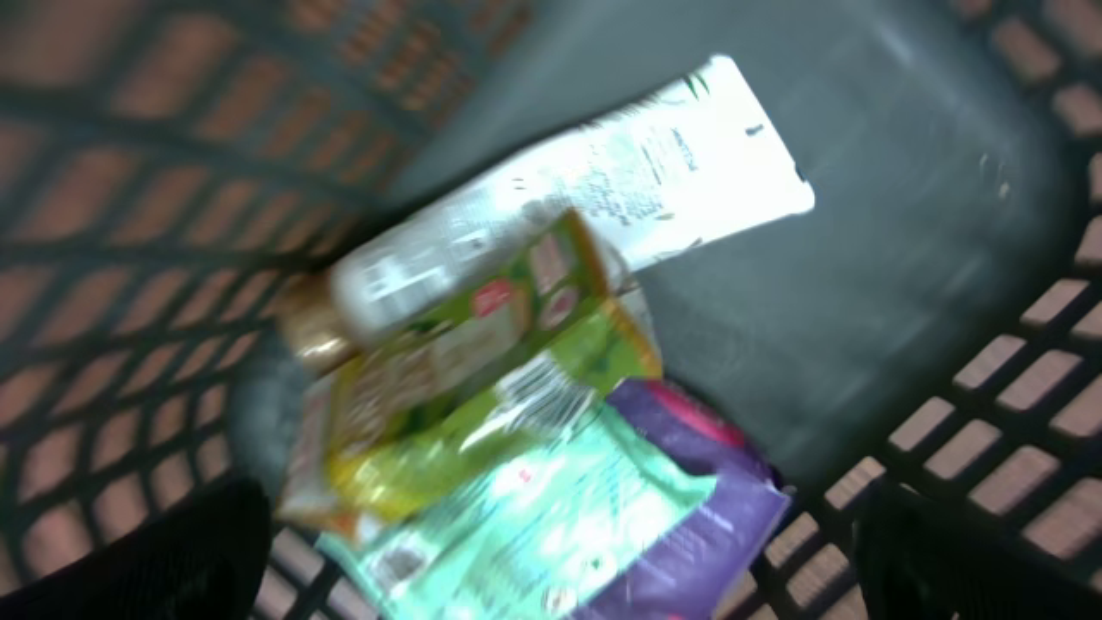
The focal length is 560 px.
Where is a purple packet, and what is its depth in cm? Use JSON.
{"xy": [672, 586], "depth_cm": 20.7}
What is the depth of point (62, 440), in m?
0.180
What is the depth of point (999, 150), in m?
0.233
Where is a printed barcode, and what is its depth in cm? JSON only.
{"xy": [544, 398], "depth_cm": 16.6}
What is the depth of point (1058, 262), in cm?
22.2
